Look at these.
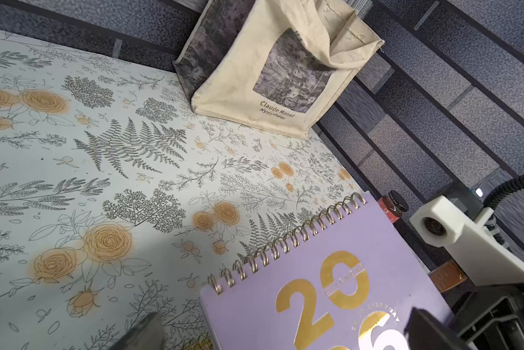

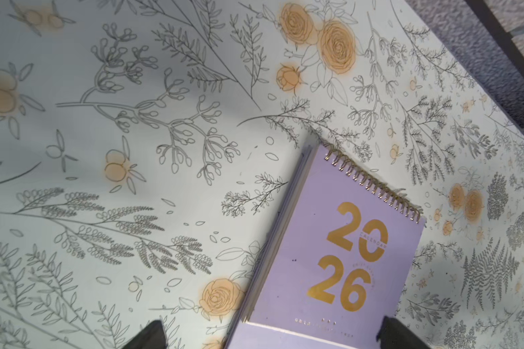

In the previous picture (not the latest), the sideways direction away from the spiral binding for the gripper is left.
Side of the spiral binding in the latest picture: right.
